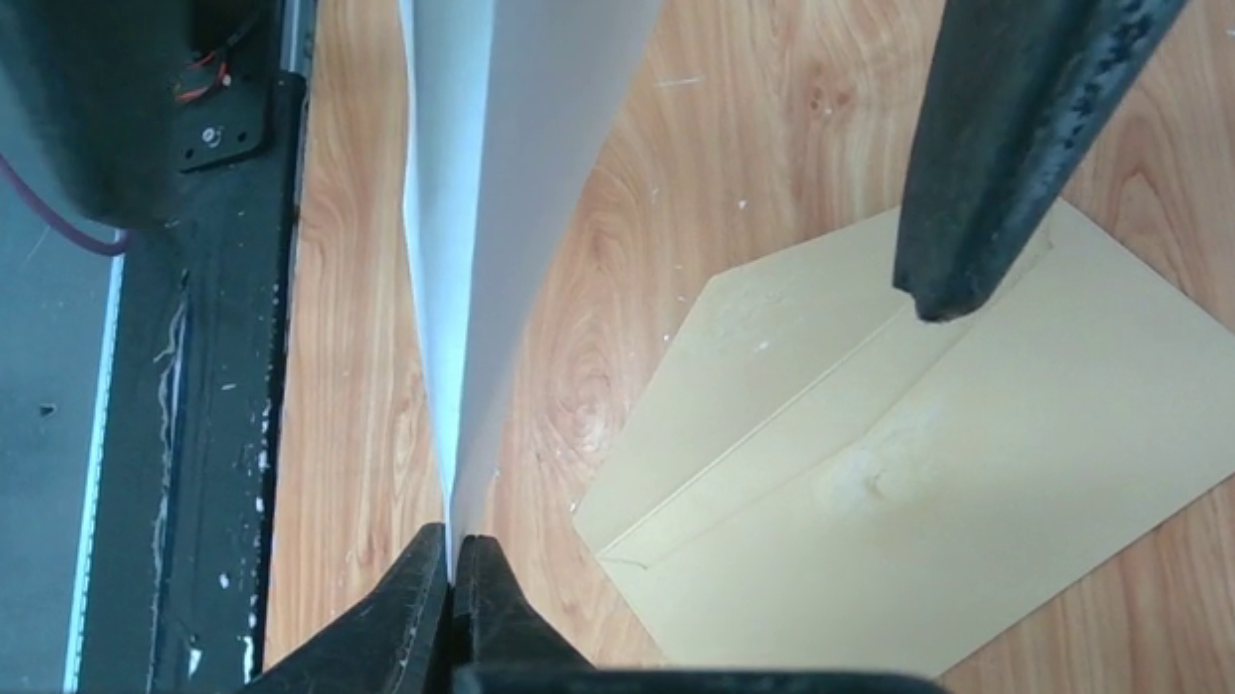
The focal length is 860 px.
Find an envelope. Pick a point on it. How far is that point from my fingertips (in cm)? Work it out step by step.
Where the fingertips would meet: at (458, 552), depth ≈ 14.9 cm
Envelope: at (878, 472), depth ≈ 31.8 cm
Ahead = object depth − fingertip depth = 31.8 − 14.9 = 16.9 cm
Right of the fingertips ≈ 15.0 cm
Down from the fingertips ≈ -0.9 cm
Distance = √(ahead² + right² + down²) = √(16.9² + 15.0² + (-0.9)²) = 22.6 cm
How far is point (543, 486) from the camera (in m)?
0.375
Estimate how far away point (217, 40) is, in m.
0.508
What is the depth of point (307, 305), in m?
0.455
